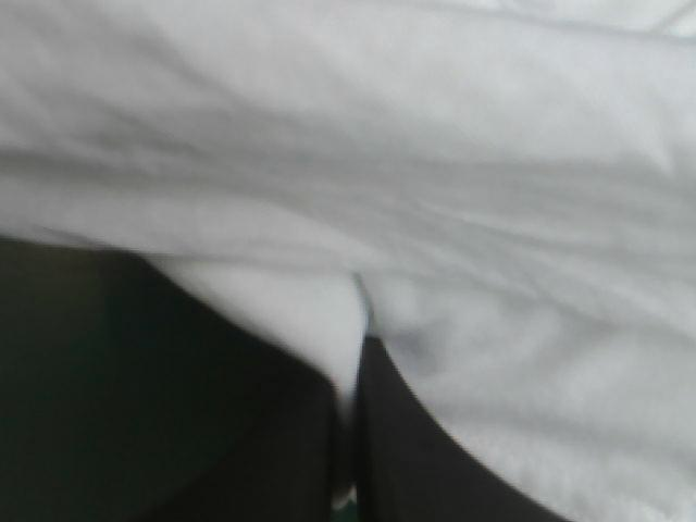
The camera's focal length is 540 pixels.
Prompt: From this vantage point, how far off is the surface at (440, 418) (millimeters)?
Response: ~114 millimeters.

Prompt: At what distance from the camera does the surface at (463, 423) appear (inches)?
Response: ~4.5 inches.

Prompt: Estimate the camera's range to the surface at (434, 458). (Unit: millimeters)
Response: ~72 millimeters.

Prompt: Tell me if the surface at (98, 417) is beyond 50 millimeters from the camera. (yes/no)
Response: Yes.

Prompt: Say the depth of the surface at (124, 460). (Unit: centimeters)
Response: ~11.4 centimeters.

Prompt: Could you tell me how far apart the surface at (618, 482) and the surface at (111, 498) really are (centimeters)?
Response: ~10.8 centimeters.

